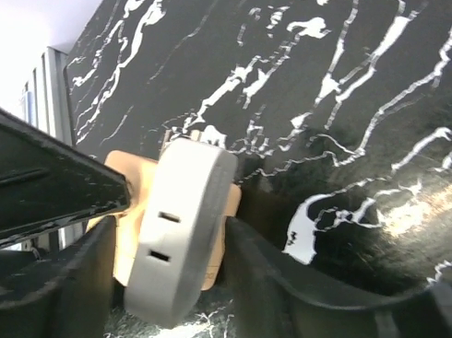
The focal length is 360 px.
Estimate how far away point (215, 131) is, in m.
0.215
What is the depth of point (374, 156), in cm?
14.4
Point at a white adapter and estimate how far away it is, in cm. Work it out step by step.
Location: (179, 212)
Endpoints: (156, 323), (203, 143)
Apparent size = √((203 − 156)² + (323 − 143)²) = 186 px
Real size ≈ 6.2 cm
Depth = focal length × real size / apparent size = 360 × 6.2 / 186 = 12.0 cm
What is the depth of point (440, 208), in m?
0.124
